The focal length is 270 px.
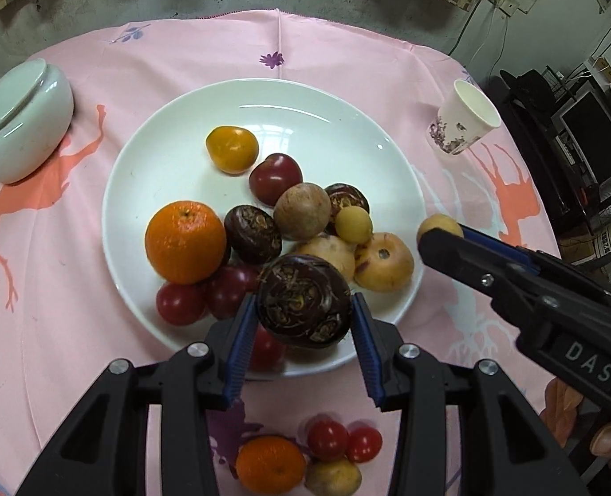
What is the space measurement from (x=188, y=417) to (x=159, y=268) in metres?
0.098

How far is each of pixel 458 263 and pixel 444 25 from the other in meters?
1.084

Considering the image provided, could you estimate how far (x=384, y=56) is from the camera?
331 millimetres

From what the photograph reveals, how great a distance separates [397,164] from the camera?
0.234 m

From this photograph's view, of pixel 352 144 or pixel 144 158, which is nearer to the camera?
pixel 144 158

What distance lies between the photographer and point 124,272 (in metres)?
0.147

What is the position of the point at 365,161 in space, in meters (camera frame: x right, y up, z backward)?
(0.057, 0.082, -0.245)

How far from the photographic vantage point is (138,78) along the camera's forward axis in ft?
0.707

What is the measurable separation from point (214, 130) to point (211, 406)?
0.613 feet

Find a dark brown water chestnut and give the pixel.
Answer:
(303, 303)

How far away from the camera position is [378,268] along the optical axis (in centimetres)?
18.1

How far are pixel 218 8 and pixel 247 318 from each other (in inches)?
35.70

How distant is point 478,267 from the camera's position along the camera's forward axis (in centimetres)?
9.3

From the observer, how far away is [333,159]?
0.799 ft

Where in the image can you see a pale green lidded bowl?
(20, 121)

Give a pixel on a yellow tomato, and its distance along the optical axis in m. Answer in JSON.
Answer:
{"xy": [231, 149], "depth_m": 0.189}

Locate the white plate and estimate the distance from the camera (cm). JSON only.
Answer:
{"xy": [303, 112], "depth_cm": 24.1}

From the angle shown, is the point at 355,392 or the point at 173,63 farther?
the point at 173,63

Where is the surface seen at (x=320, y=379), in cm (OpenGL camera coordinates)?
(1.1, -9.7, -18.3)

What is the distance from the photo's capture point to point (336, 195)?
20.4 centimetres

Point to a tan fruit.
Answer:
(334, 479)

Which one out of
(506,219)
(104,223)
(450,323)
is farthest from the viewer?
(506,219)
